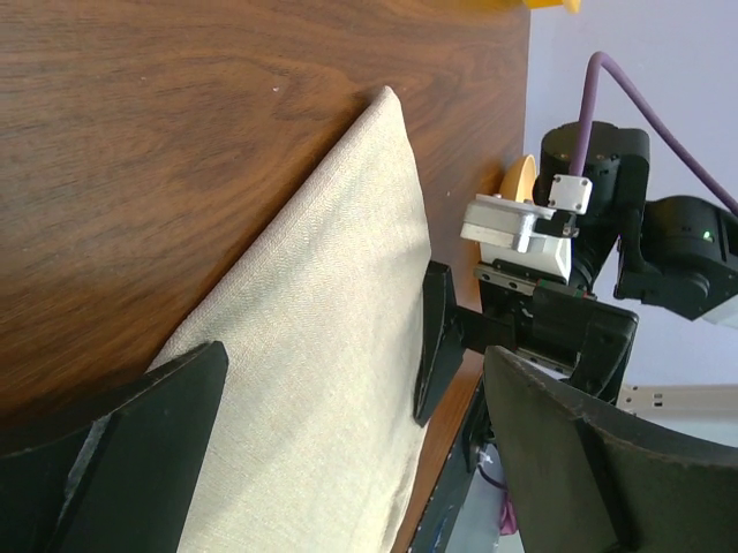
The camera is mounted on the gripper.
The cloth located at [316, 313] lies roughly 0.057 m from the fingertips.
